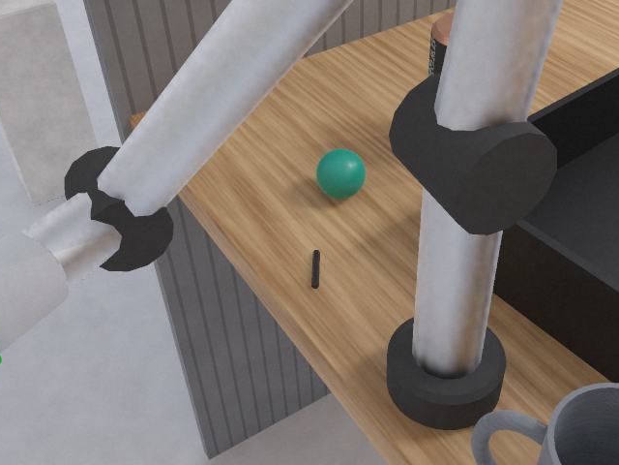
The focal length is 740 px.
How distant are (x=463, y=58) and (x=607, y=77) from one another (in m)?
0.367

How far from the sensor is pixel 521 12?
29.6 centimetres

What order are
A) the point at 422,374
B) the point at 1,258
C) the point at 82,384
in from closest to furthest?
the point at 1,258, the point at 422,374, the point at 82,384

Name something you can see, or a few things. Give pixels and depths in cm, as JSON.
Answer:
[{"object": "ball", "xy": [340, 173], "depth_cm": 61.0}]

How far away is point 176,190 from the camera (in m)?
0.450

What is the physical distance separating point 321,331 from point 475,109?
0.248m

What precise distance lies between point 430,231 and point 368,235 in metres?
0.221

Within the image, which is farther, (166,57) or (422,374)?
(166,57)

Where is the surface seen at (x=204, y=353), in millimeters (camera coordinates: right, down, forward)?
(-145, 167, 1024)

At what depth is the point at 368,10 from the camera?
83.7cm

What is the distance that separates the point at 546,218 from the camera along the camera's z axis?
23.74 inches

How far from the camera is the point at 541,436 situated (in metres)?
0.363

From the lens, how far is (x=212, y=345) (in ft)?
3.356

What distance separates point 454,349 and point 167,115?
0.692ft

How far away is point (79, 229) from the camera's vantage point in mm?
441

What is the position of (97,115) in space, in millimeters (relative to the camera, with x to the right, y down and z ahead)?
(-555, -305, 1947)

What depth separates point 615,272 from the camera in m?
0.553
